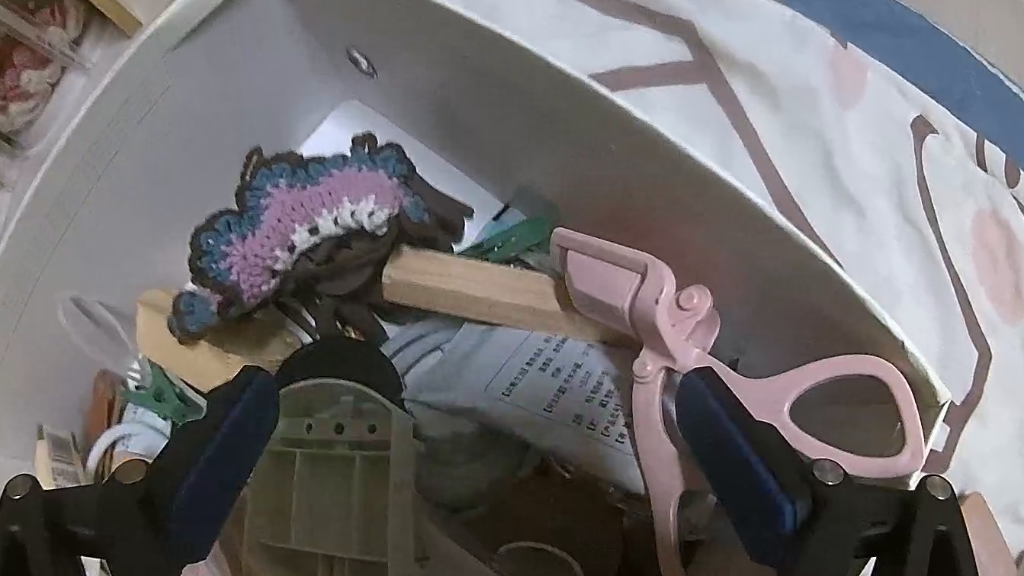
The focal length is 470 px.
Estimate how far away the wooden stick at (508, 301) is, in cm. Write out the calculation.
Actual size ~ 1.9 cm
Opposite edges: (504, 325), (515, 268)
Size in pixels = sqrt((515 - 504)**2 + (325 - 268)**2) = 58 px
Distance from the camera = focal length * actual size / size in pixels = 470 * 1.9 / 58 = 15.4 cm
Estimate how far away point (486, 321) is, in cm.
15.6
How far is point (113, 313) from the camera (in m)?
0.176
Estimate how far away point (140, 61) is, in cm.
13.2
